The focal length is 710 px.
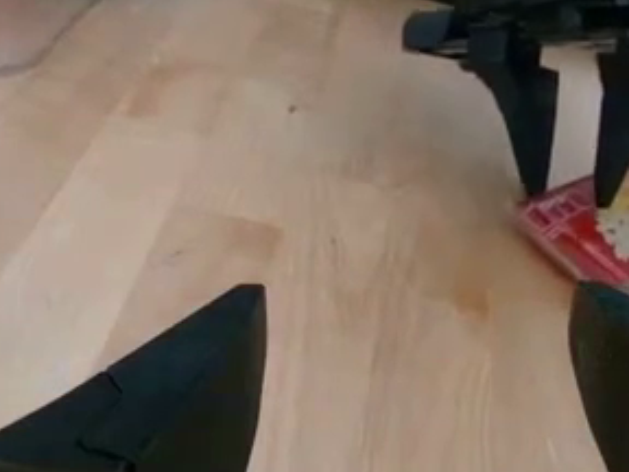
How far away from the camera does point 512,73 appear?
0.331 metres

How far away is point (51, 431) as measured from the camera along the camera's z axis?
64 millimetres

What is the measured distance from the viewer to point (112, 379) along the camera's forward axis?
75 millimetres

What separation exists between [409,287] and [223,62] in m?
0.179

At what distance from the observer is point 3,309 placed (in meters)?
0.253

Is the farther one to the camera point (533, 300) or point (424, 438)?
point (533, 300)

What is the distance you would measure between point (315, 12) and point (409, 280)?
236 millimetres

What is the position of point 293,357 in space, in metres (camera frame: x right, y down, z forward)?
(-0.007, 0.044, 0.261)

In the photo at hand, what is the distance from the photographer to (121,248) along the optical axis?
284 mm

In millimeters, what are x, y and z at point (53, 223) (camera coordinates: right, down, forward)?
(-103, -5, 287)

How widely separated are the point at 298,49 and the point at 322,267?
17.7 centimetres

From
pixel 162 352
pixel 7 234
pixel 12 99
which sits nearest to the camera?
pixel 162 352

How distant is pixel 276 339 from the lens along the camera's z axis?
26.5 cm

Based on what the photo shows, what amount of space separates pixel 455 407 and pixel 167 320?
10.9cm

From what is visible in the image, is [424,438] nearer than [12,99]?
Yes

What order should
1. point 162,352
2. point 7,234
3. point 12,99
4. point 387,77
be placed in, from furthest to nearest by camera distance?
1. point 387,77
2. point 12,99
3. point 7,234
4. point 162,352

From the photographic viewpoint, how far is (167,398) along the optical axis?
71mm

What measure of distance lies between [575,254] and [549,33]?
10.0cm

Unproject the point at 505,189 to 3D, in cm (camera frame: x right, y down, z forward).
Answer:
(9.9, -2.4, 36.1)

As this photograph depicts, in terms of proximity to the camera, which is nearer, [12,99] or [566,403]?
[566,403]

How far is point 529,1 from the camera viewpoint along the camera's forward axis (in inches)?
10.77

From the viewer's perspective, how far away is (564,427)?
0.260 m

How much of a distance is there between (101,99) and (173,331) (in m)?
0.288
